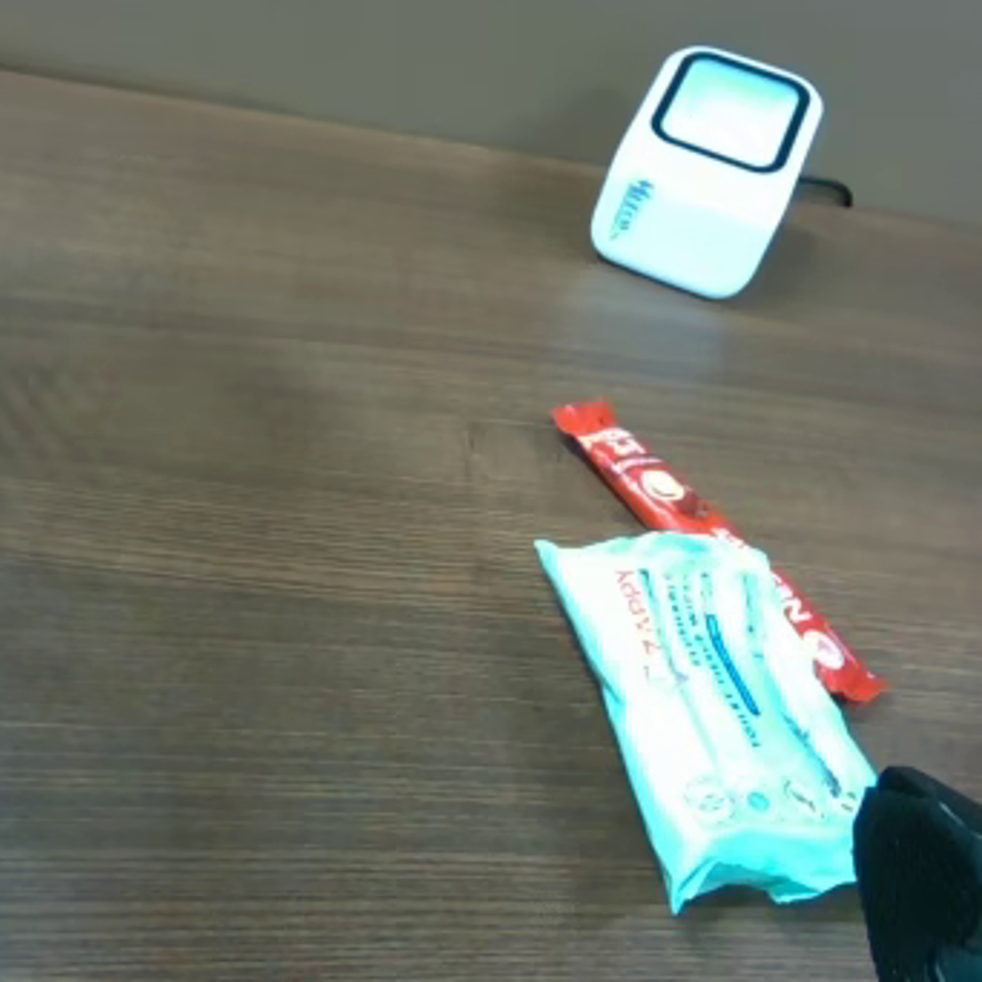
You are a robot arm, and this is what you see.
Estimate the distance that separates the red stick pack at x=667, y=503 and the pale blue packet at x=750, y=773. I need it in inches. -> 4.8 inches
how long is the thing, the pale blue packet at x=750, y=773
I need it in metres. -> 0.116 metres
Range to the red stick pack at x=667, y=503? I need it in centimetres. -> 35.0 centimetres
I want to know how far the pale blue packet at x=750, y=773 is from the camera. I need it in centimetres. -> 25.3 centimetres
